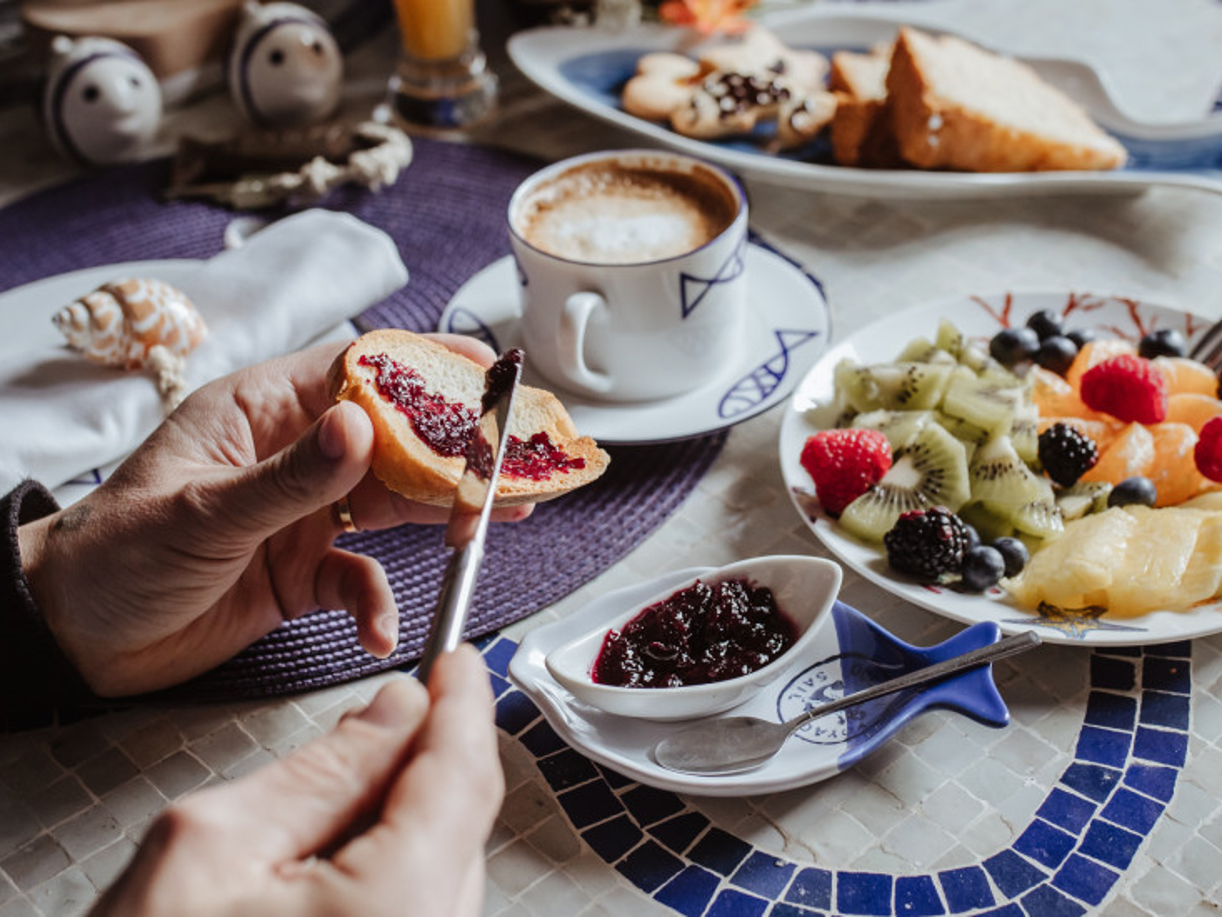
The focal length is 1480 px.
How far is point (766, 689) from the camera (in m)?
0.479
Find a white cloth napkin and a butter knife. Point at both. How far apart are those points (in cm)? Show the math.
White cloth napkin: pixel (70, 390), depth ≈ 58.6 cm
Butter knife: pixel (475, 509), depth ≈ 42.8 cm
Offset across the image ≈ 18.3 cm
Depth offset = 58.6 - 42.8 = 15.8 cm
Straight-line distance = √(offset across the image² + depth offset²) = √(18.3² + 15.8²) = 24.2 cm
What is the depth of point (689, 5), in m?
0.858
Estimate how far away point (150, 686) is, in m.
0.499
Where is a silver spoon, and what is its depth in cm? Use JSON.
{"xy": [772, 736], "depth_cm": 46.0}
